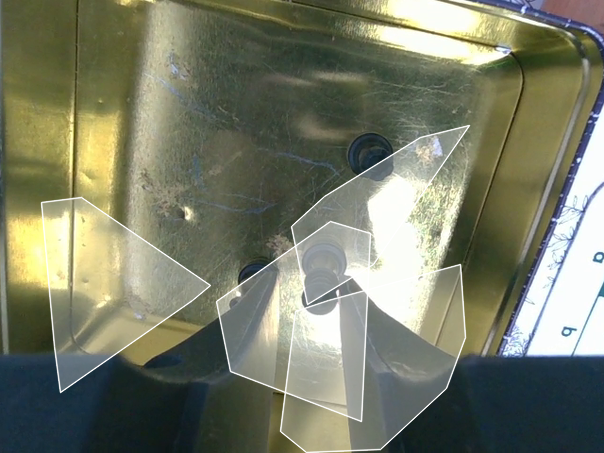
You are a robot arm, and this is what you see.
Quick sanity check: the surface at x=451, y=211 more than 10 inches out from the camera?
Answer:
No
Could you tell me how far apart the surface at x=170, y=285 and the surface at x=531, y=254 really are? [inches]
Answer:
Approx. 5.7 inches
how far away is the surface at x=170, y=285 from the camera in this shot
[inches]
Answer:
Approx. 7.2 inches
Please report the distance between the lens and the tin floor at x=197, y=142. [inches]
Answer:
Approx. 6.4 inches
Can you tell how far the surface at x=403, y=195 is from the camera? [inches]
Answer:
Approx. 6.4 inches
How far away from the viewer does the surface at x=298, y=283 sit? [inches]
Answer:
Approx. 7.0 inches
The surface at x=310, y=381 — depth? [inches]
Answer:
Approx. 7.6 inches
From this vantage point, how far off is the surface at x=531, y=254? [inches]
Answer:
Approx. 4.7 inches
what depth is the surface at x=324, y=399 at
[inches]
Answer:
Approx. 7.7 inches
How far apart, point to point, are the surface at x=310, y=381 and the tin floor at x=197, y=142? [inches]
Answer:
Approx. 4.8 inches
